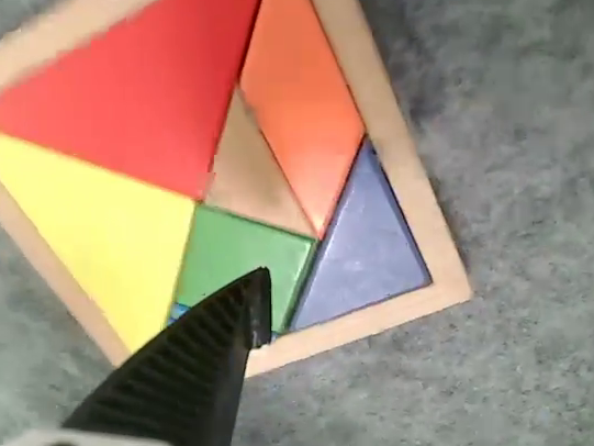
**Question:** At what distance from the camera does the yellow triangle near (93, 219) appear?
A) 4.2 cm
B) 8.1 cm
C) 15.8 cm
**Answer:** C) 15.8 cm

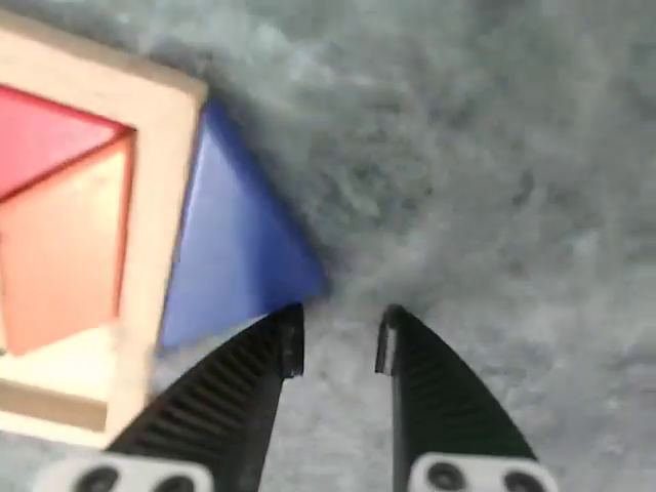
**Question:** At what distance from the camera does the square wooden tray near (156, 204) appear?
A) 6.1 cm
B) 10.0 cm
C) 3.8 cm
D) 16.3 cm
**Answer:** B) 10.0 cm

